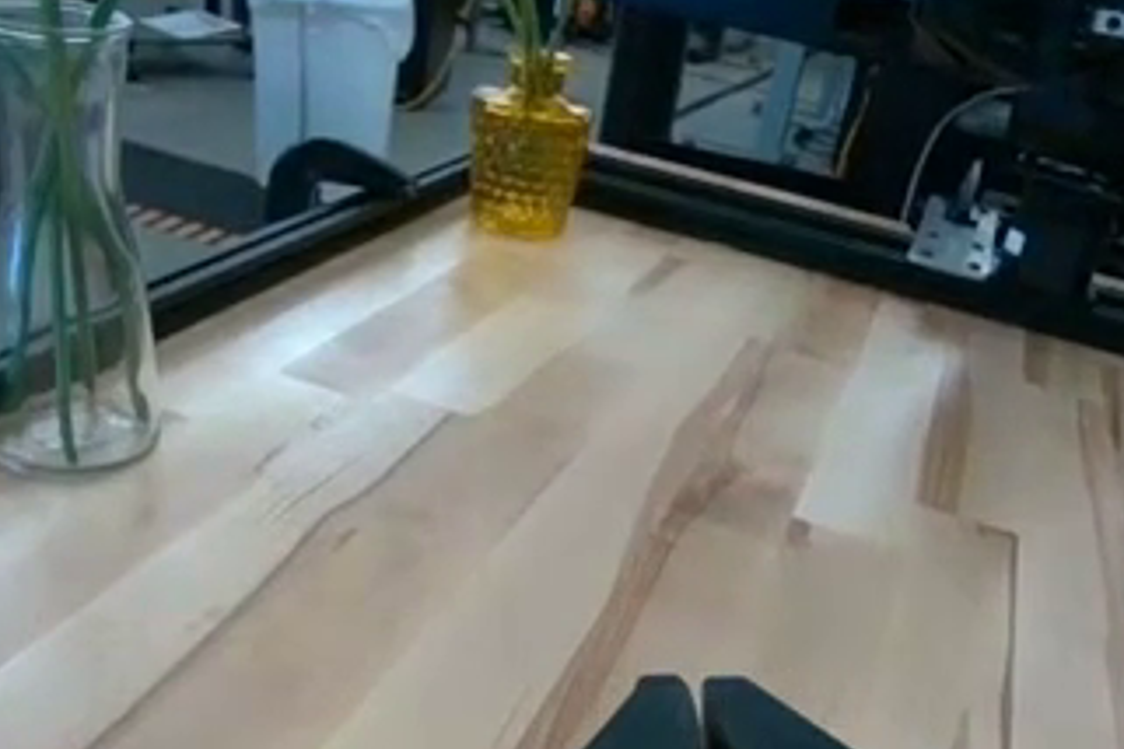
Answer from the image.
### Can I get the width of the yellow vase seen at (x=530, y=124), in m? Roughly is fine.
0.07 m

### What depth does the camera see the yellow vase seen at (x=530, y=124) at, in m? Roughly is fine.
0.65 m

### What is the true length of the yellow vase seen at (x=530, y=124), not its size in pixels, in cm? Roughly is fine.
10 cm

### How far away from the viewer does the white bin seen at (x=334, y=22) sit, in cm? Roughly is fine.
307 cm

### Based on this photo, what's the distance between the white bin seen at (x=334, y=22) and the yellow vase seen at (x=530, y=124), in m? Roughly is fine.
2.75 m

